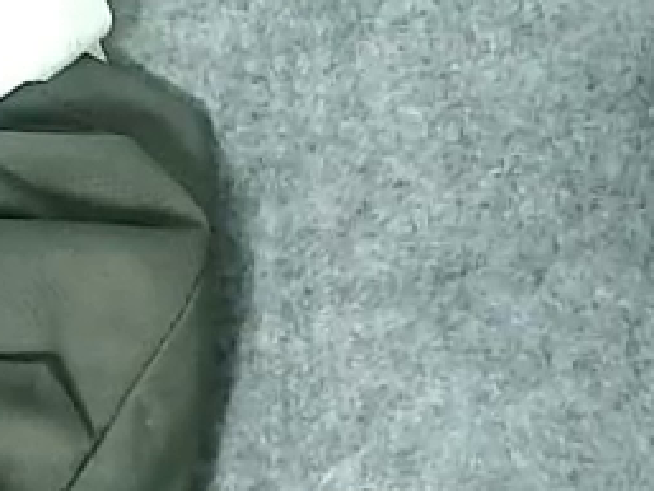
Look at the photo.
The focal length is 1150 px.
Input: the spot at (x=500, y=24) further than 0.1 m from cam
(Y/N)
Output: Y
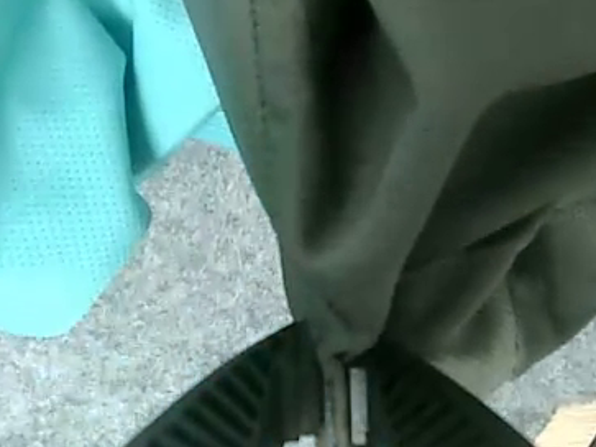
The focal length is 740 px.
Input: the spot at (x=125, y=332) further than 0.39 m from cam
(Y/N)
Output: N
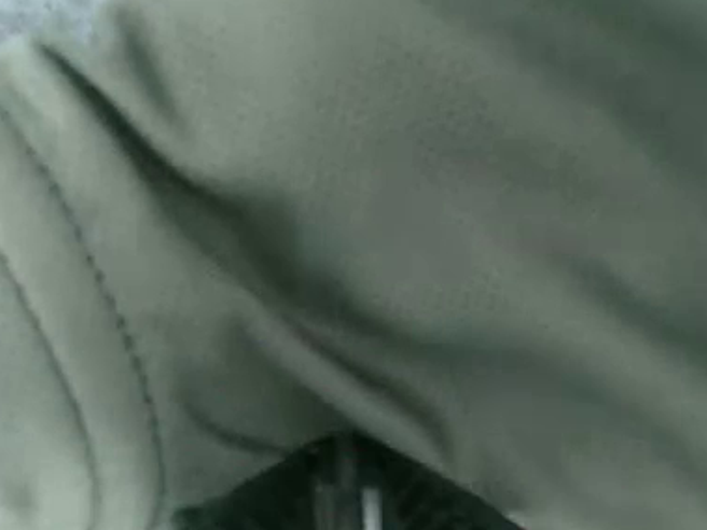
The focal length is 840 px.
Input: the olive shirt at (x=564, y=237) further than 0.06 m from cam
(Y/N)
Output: Y
